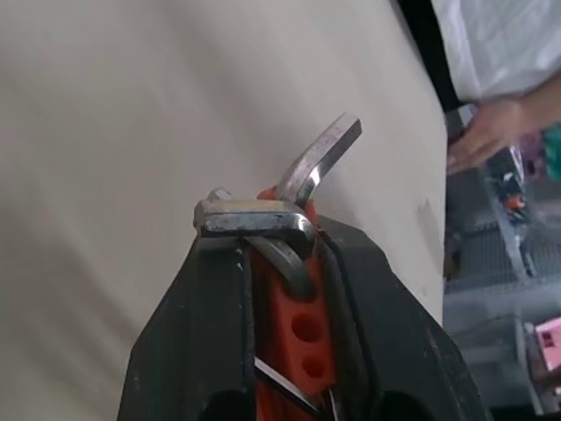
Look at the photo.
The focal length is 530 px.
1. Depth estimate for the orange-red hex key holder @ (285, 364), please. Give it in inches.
Roughly 2.9 in.
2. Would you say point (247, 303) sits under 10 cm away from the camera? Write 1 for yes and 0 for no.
1
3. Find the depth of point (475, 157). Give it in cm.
Roughly 77.0 cm.
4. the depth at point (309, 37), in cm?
Roughly 28.1 cm.
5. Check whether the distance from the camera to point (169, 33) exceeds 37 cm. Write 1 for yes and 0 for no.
0
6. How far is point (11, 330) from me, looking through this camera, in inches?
Roughly 3.6 in.
